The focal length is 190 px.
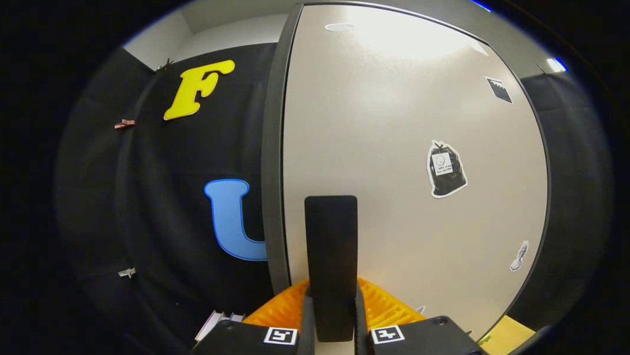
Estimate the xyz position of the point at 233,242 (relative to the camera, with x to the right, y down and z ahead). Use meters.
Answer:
(-0.273, 0.235, 0.562)

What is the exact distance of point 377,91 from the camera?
138 mm

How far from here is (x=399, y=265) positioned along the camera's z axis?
12.9cm

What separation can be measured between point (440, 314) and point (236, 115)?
0.765 meters

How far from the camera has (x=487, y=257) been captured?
12.8cm

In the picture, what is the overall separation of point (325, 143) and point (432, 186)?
9.1cm

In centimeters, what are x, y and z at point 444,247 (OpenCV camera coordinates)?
(11.2, 6.7, 12.9)

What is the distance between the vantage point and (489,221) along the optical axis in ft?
0.428

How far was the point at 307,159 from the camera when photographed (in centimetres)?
13.7

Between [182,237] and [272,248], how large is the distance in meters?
0.630

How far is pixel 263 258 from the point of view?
562 millimetres

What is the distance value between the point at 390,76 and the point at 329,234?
0.514 ft

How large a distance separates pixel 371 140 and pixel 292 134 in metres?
0.058

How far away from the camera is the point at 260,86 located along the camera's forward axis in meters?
0.623

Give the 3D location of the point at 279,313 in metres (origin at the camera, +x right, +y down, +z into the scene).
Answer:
(-0.023, 0.087, 0.082)

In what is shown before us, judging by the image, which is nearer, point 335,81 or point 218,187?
point 335,81

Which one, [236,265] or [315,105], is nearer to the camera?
[315,105]

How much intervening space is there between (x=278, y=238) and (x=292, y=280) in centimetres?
4.1

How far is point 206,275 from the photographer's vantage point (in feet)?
1.748

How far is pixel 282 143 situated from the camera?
0.139 m

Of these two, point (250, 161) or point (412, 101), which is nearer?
point (412, 101)
